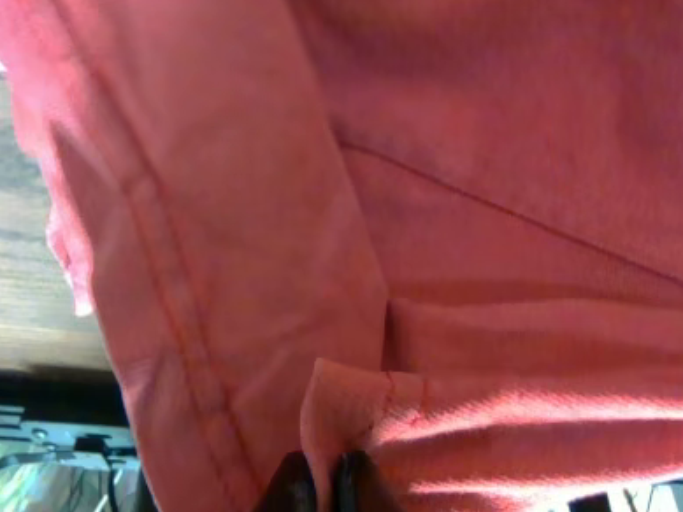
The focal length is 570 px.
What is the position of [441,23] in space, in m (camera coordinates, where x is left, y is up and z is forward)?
(-0.027, 0.064, 0.159)

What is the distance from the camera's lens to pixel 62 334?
29.7cm

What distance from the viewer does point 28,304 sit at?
0.913 ft

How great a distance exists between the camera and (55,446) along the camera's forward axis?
338 millimetres

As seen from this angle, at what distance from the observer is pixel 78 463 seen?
345 millimetres

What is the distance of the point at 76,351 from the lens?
0.312 m

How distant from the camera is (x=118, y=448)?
1.105 feet

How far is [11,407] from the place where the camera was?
32.7cm

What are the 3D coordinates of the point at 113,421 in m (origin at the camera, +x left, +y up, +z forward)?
(0.132, -0.096, 0.322)

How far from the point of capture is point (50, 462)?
0.331 metres

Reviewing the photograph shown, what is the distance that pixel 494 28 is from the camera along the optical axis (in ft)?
0.525

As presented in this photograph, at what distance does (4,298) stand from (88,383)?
84 millimetres

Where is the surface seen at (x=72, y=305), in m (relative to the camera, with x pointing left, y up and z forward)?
(0.133, -0.025, 0.277)
